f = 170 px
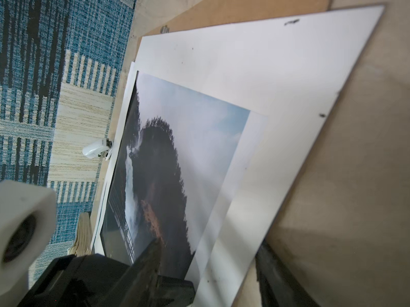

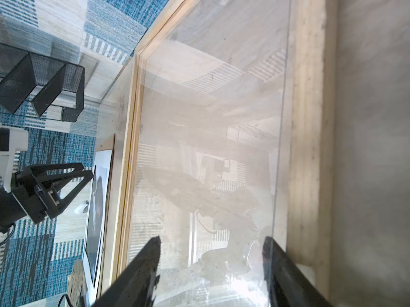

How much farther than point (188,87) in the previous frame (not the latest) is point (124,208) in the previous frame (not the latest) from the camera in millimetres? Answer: about 111 millimeters
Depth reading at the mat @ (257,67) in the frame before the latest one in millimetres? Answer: about 105 millimeters
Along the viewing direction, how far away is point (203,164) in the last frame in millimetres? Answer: about 174 millimeters
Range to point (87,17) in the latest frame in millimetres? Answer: about 389 millimeters
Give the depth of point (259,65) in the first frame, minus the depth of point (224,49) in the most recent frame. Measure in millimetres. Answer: -61 millimeters
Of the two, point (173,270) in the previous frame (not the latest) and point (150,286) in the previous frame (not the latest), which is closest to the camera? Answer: point (150,286) in the previous frame (not the latest)
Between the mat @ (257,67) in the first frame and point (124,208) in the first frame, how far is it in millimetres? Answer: about 264 millimeters
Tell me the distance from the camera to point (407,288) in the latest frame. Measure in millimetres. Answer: about 66 millimeters
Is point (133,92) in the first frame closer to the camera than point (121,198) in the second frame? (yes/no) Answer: yes
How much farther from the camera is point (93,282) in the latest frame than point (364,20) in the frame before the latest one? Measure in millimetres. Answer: 438 millimeters
